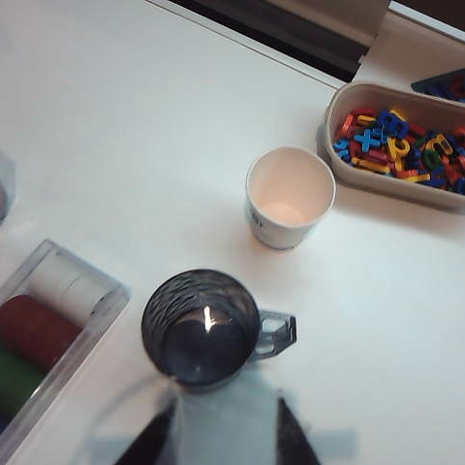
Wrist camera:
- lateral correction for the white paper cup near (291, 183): right
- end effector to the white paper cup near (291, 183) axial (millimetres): 303
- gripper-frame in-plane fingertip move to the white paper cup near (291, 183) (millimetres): 24 to the right, 91 down
